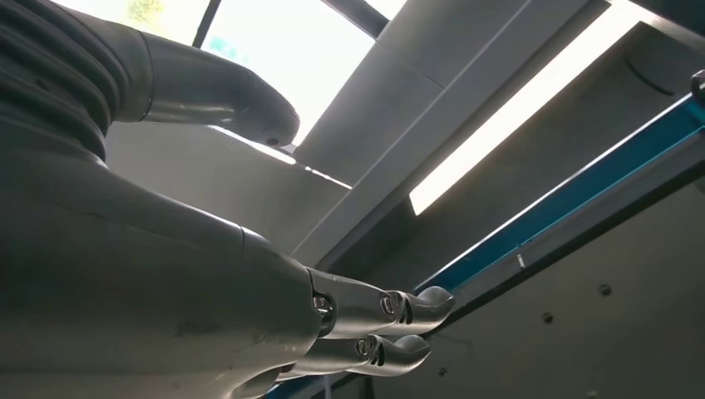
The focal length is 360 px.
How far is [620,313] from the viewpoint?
162.4 cm

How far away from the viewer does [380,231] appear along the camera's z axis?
2854mm

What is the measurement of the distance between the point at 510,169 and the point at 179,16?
216.1 centimetres

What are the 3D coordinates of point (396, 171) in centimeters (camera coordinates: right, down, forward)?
(33.8, -24.0, 266.2)

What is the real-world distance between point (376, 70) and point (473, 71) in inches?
24.30

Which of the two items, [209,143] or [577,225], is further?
[209,143]

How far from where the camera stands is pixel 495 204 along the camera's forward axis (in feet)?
7.539

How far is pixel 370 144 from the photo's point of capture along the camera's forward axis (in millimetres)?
2590

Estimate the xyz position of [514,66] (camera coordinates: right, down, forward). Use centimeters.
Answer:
(103.6, -87.2, 226.2)

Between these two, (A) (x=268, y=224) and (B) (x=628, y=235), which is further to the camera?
(A) (x=268, y=224)

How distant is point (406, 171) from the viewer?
2.668m

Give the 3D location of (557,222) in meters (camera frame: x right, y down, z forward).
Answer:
(0.775, 0.069, 1.339)

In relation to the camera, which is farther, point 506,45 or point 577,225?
point 506,45

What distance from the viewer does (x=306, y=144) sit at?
2.577 m

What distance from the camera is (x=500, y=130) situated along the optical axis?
165.7 centimetres

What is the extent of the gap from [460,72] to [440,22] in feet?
1.111

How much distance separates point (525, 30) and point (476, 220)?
120.0cm

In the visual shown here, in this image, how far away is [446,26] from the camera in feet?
6.948

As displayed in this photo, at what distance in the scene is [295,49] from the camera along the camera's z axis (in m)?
2.279

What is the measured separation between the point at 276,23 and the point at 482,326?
216.8 centimetres

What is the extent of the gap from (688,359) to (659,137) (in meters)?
0.982
